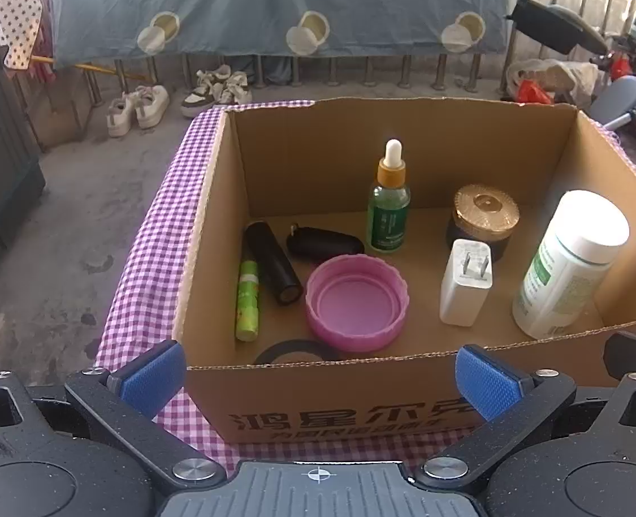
1. Say how much deeper the black key fob at column 324, row 243 sits than the white charger plug at column 465, row 290.
Roughly 6.9 cm.
2. What depth does the camera see the gold-lidded jar at column 485, row 219 at?
Roughly 31.9 cm.
3. Is the spot at pixel column 295, row 157 at less than 10 cm from the camera? Return a boolean.
False
4. ok so the pink lid at column 357, row 302 and the white pill bottle at column 569, row 265, which one is further away from the camera in this shot
The pink lid.
5. Tell me the distance from the viewpoint to the green dropper bottle at column 389, row 208.
Roughly 32.4 cm.
